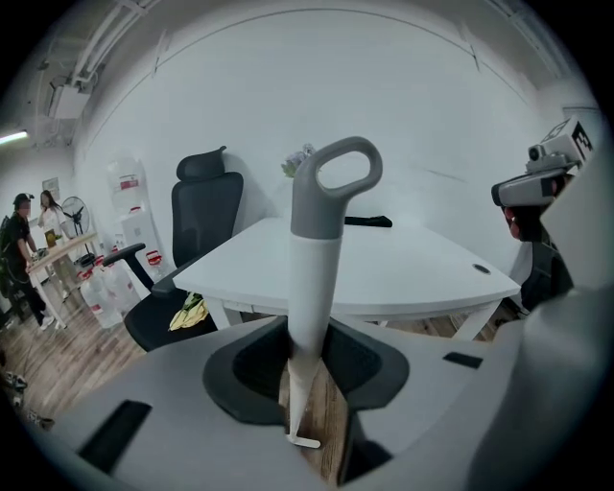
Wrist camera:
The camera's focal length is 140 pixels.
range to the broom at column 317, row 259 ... 0.069m
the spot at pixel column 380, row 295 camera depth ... 0.228m
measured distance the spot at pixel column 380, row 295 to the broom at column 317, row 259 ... 0.217m
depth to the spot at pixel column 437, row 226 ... 0.697m
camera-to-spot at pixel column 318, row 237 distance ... 0.066m
